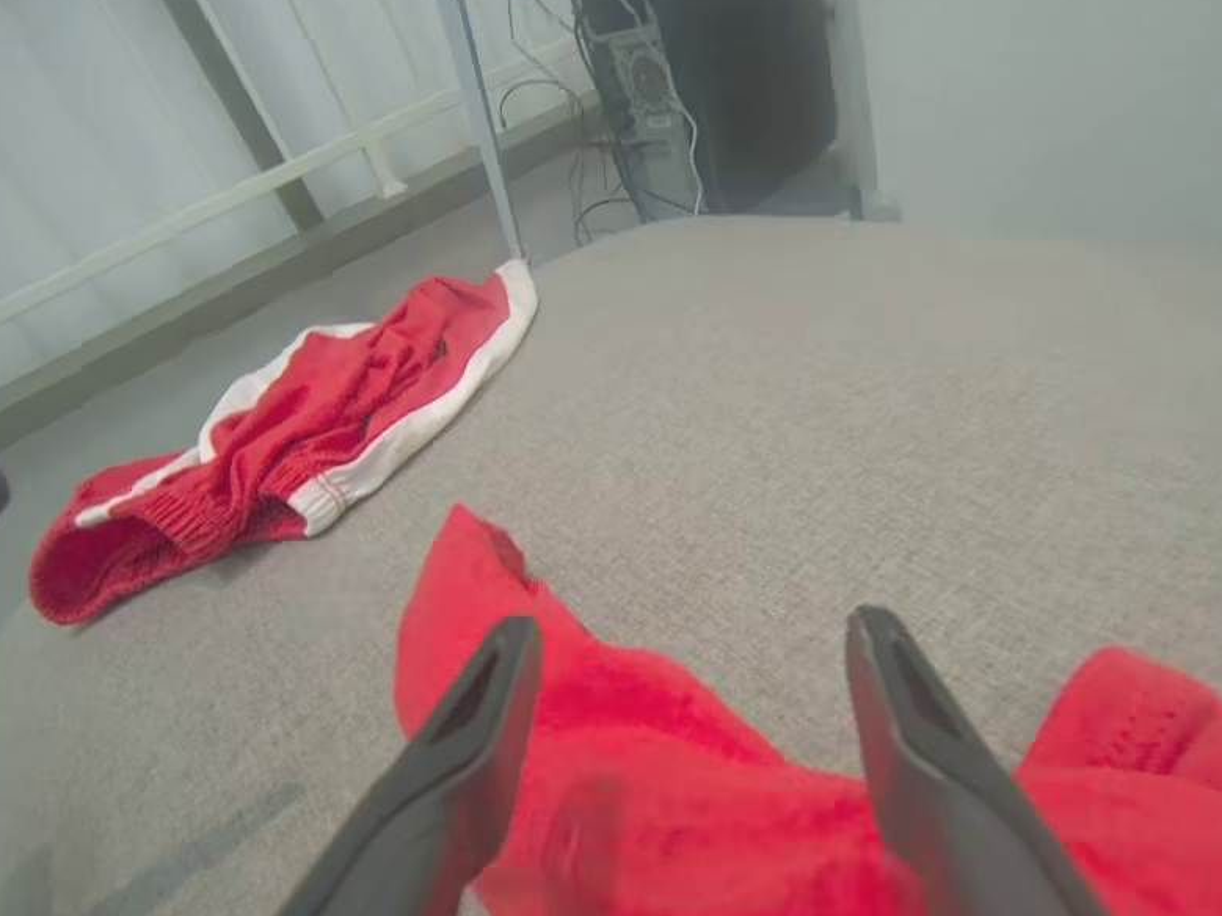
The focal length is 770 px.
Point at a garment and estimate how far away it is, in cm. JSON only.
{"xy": [325, 419], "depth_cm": 31.5}
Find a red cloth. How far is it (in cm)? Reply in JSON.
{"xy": [694, 890], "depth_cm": 11.8}
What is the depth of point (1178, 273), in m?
0.28
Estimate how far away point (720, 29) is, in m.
1.21
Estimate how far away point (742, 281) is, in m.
0.37
